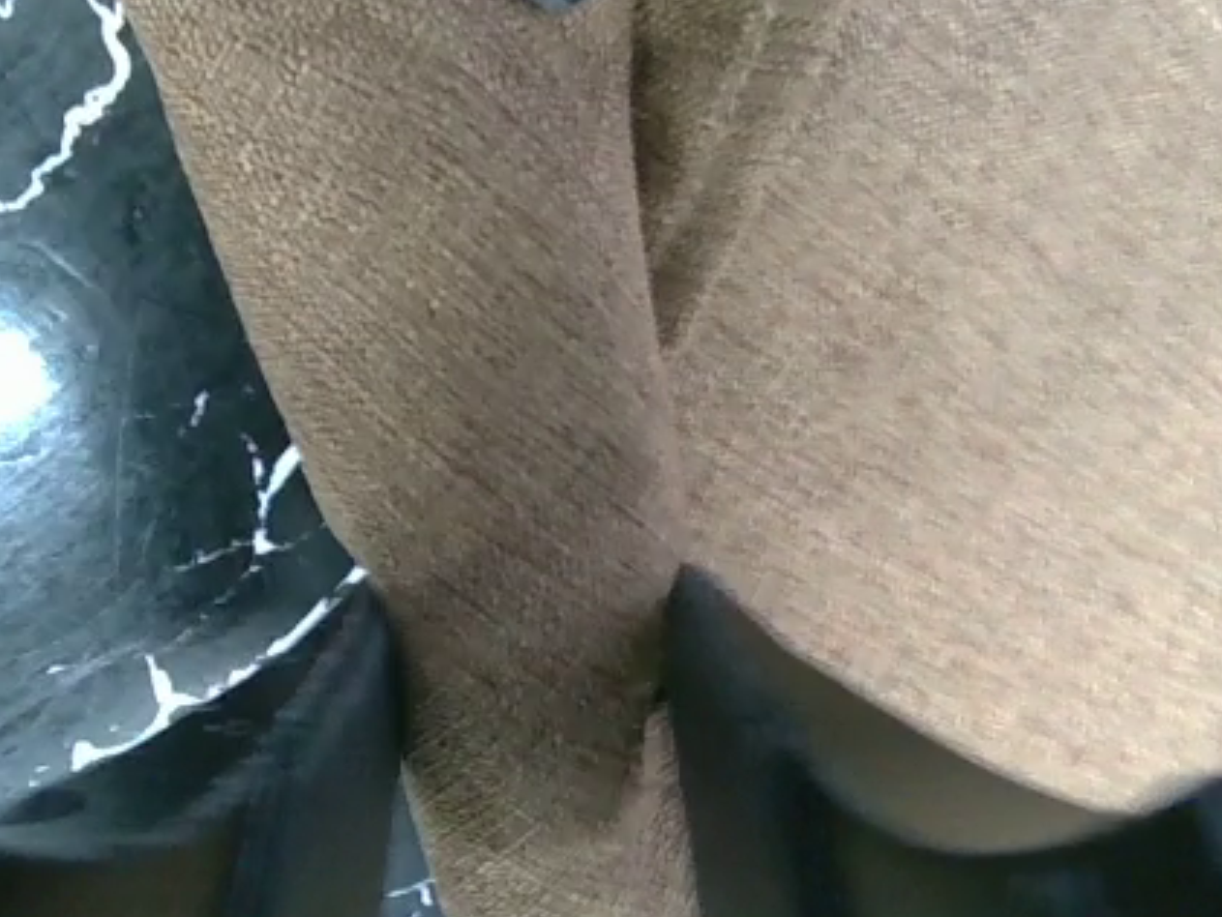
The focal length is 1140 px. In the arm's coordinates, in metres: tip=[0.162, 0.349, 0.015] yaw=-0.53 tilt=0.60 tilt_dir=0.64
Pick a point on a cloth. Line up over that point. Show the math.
Cloth: at (944, 259)
Going straight down, the gripper lands at: (526, 587)
Offset right in the picture ~ 0.062 m
Offset up in the picture ~ 0.038 m
Picture right, in the arm's axes = (cos(yaw), sin(yaw)) = (cos(-0.53), sin(-0.53)) = (0.863, -0.506)
Picture up, in the arm's axes = (-sin(yaw), cos(yaw)) = (0.506, 0.863)
Move = offset right * picture right + offset up * picture up = 0.062 * (0.863, -0.506) + 0.038 * (0.506, 0.863) = (0.073, 0.001) m
Goal = tip + move = (0.162, 0.349) + (0.073, 0.001) = (0.235, 0.350) m
Length of the move = sqrt(0.073**2 + 0.001**2) = 0.073 m
Lined up before moving (within 0.02 m)? 0.073 >= 0.02, so no
